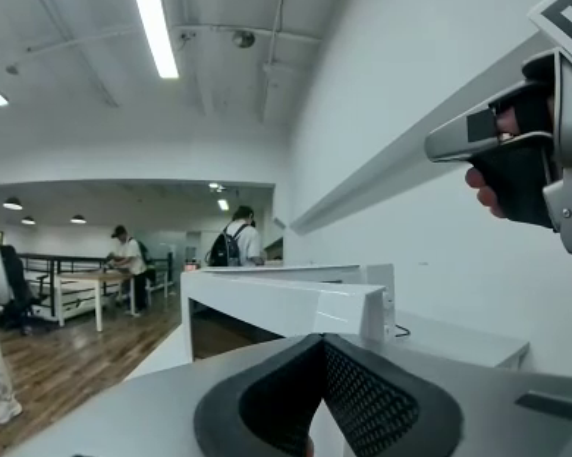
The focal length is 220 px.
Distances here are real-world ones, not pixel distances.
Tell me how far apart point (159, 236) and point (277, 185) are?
11.448 ft

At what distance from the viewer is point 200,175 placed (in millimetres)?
2927

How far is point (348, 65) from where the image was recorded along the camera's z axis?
1.157 m

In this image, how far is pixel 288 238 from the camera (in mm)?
3132

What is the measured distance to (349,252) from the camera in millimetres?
1509

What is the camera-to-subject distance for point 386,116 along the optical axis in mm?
809

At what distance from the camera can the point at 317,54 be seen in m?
1.802

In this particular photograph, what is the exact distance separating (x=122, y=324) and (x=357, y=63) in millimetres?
4090

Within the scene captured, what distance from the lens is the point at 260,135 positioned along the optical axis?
312.4cm

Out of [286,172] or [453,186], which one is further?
[286,172]

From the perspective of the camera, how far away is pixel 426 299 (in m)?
0.779

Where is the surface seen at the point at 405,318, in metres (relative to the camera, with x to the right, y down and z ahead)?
(0.490, 0.385, 0.805)

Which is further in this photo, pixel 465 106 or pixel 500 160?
pixel 465 106

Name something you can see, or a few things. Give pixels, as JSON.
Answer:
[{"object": "microwave", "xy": [288, 292]}]

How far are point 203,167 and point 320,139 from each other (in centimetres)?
188.3

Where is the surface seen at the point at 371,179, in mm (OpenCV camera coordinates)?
(496, -290, 1210)

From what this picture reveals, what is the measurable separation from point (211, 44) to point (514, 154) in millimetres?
2679

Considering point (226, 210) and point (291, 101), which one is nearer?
point (291, 101)
